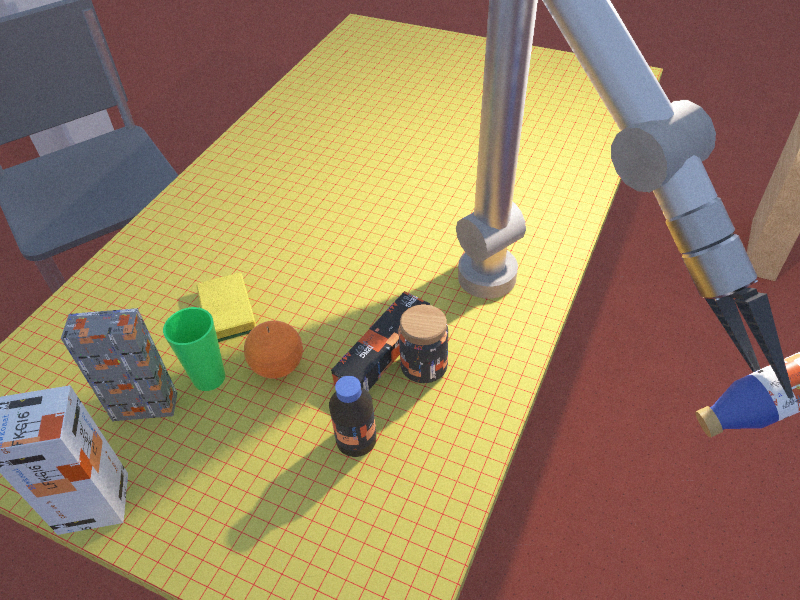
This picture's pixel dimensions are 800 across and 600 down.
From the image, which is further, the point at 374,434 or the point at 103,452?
the point at 374,434

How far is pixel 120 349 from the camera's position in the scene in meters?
0.843

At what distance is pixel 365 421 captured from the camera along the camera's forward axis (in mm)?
852

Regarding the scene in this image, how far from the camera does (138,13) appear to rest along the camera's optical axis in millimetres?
3643

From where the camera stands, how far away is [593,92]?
1.461 m

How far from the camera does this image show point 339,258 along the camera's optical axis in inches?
45.35

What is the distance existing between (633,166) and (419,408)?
1.390 ft

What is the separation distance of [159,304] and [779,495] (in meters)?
1.516

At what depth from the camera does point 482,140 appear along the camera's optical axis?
898mm

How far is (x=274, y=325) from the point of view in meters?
0.961

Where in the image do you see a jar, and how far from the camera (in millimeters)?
[423,343], 908 millimeters

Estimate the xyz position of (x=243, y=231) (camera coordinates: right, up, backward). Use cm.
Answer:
(-27.0, 11.8, -120.7)

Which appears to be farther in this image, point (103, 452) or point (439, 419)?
point (439, 419)

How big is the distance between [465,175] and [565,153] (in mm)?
201

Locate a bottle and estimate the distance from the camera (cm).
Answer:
(352, 417), 83.9 cm

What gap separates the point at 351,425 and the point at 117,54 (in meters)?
3.119

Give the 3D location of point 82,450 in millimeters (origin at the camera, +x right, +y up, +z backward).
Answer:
(-345, -164, -760)

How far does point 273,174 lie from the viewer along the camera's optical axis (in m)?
1.313

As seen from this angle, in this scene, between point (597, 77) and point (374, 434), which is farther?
point (374, 434)
